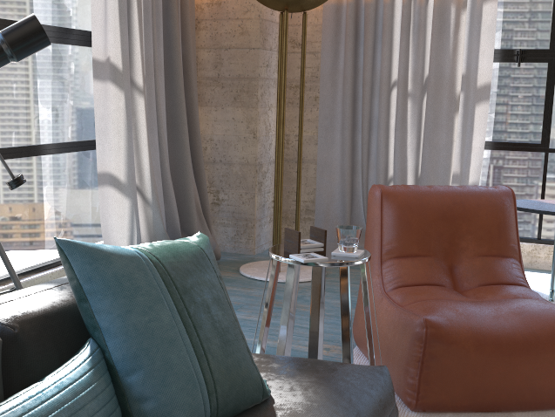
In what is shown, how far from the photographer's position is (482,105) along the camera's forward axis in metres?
5.18

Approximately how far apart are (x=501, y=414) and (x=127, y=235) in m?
2.43

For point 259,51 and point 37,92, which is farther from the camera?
point 259,51

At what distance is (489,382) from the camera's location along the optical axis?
9.38 ft

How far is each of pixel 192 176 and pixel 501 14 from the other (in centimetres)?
237

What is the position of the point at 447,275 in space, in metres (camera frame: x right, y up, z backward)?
(0.73, -0.29, -3.38)

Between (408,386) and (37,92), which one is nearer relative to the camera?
(408,386)

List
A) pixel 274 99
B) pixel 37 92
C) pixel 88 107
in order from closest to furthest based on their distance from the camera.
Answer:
pixel 37 92
pixel 88 107
pixel 274 99

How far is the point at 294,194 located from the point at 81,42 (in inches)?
85.7

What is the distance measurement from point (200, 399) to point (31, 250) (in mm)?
2670

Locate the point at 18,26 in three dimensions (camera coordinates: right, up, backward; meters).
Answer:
(-0.88, 0.61, -2.59)

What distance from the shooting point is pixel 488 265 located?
3.40 metres

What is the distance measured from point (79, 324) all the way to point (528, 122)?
4.29m

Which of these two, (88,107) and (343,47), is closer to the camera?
(88,107)

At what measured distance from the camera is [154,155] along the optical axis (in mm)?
4645

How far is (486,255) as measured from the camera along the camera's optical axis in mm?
3429

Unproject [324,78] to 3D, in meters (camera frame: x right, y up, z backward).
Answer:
(0.33, 0.93, -5.56)

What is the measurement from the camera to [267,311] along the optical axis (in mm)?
2665

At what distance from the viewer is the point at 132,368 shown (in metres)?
1.63

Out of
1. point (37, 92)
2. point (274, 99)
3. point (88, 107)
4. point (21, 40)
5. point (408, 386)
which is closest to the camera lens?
point (21, 40)

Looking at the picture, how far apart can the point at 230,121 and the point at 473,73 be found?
5.48 feet

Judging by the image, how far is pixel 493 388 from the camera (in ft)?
9.39

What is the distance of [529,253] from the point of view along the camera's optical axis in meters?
5.40
